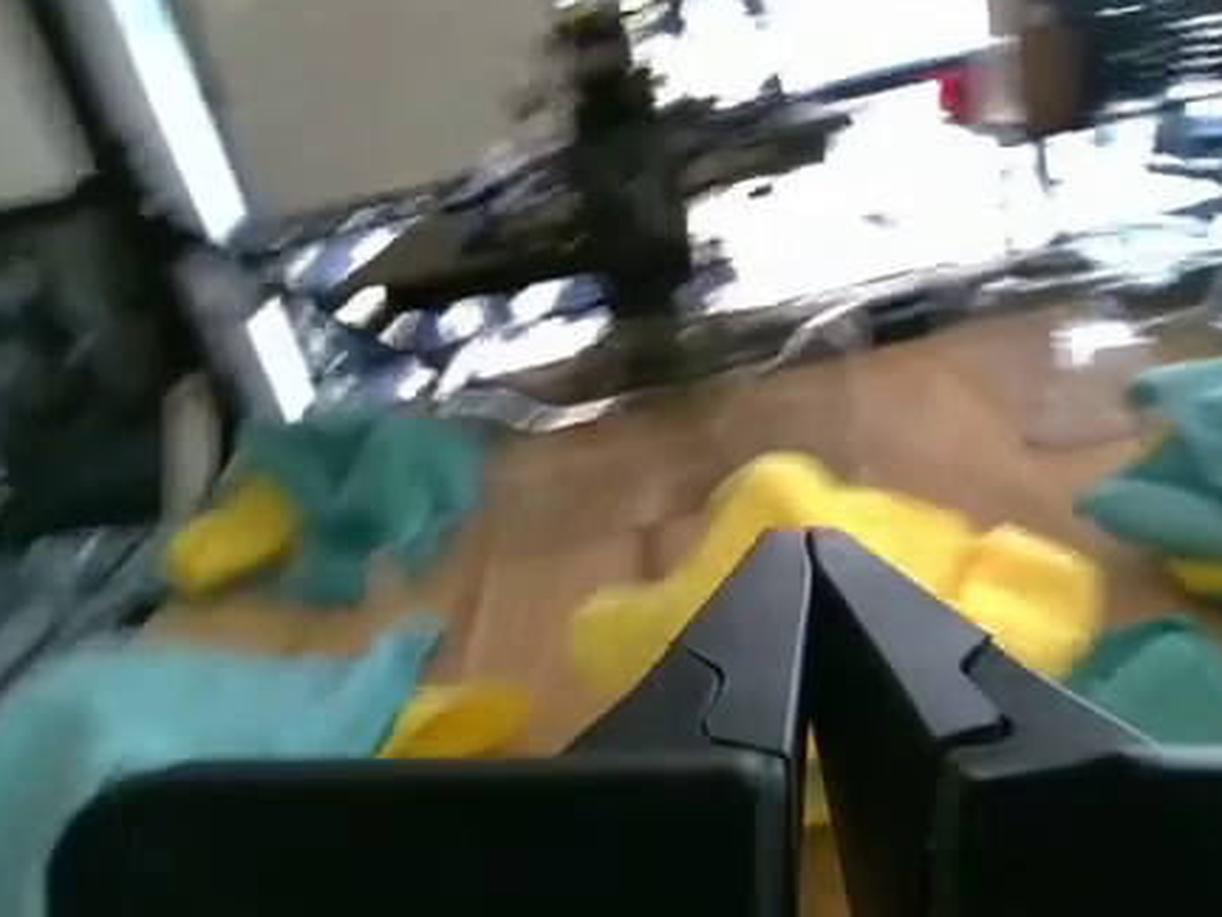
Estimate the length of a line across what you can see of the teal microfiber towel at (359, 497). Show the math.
Physical size ~ 11.4 cm
Endpoints: (359, 414), (359, 598)
Size in the image = 598 - 414 = 184 px
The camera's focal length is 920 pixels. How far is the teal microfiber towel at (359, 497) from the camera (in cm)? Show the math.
Distance = focal length * physical size / size in the image = 920 * 11.4 / 184 = 57.0 cm
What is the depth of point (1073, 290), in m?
0.792
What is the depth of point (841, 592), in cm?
8.6
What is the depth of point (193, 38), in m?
2.716
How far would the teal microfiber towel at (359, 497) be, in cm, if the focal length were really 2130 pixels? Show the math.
Distance = focal length * physical size / size in the image = 2130 * 11.4 / 184 = 132.0 cm
